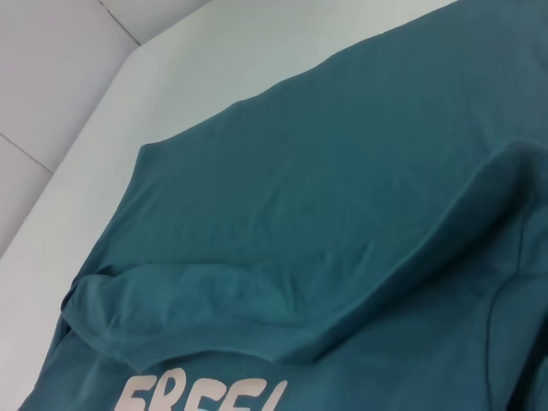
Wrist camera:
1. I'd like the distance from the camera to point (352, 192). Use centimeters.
41.0 cm, roughly.
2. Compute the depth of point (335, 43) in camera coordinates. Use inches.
It's about 23.3 in away.
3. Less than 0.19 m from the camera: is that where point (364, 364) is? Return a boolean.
false
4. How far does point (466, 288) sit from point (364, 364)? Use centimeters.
Close to 7.3 cm.
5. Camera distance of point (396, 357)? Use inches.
Looks like 11.5 in.
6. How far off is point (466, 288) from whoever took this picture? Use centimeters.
Its depth is about 29.2 cm.
